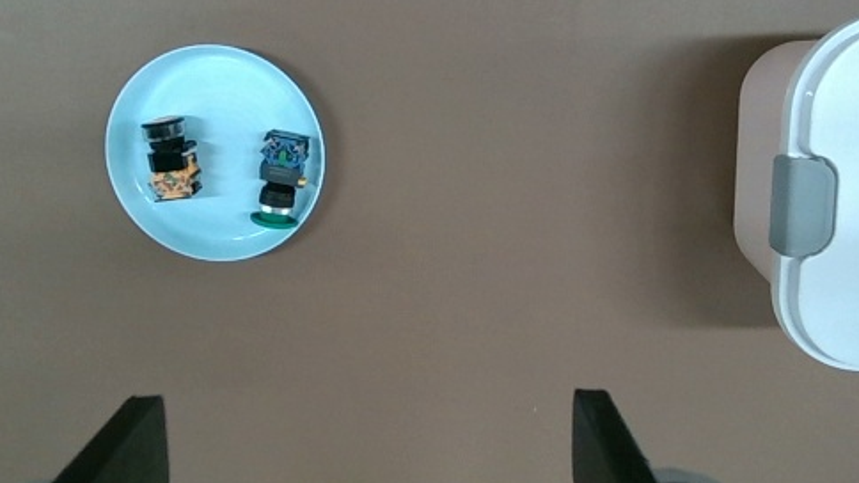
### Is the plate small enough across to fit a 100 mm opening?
No.

